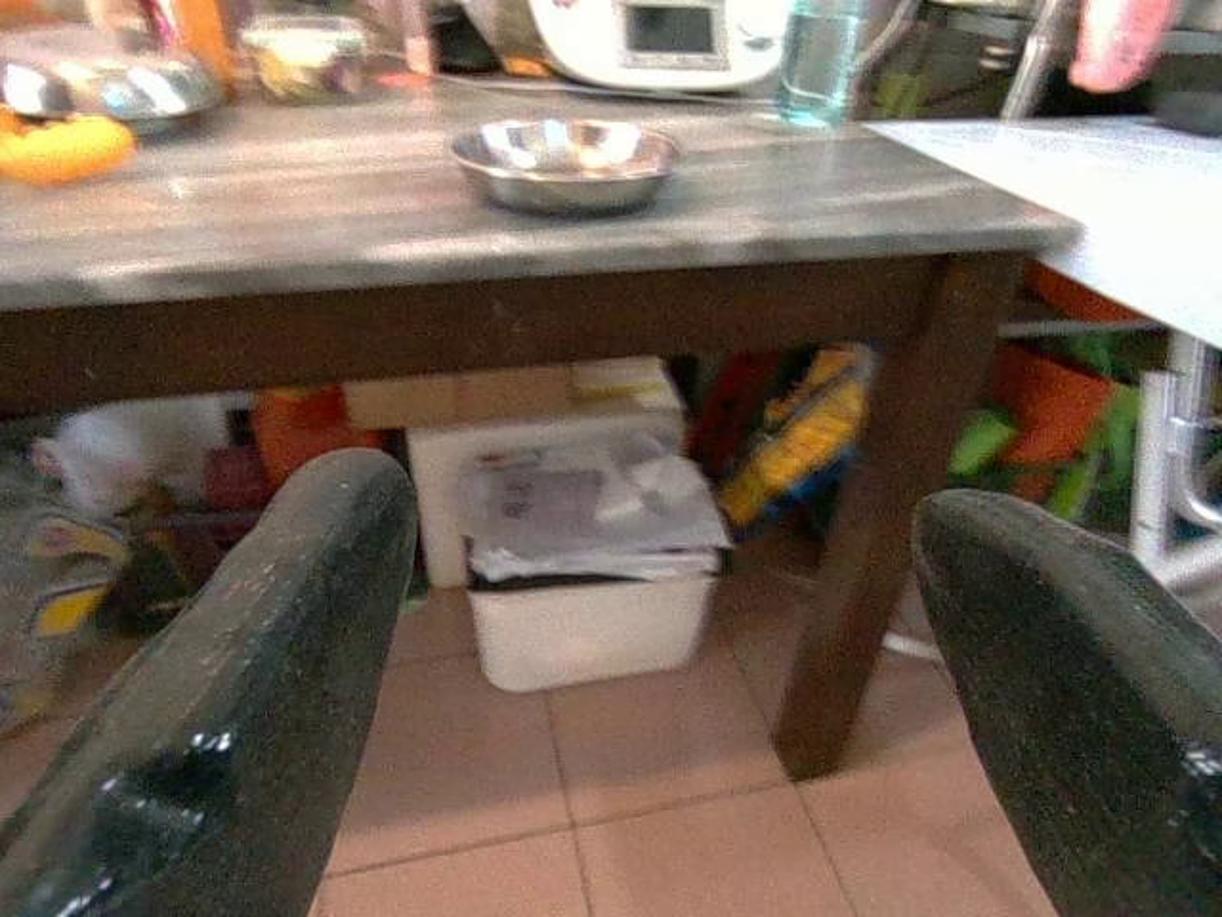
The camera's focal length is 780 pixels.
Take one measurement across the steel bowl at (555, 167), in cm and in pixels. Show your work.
Real size ≈ 13.0 cm
Endpoints: (463, 167), (673, 167)
Apparent size = 673 - 463 = 210 px
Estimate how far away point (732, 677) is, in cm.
108.2
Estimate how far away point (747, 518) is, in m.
1.116
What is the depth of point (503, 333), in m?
0.490
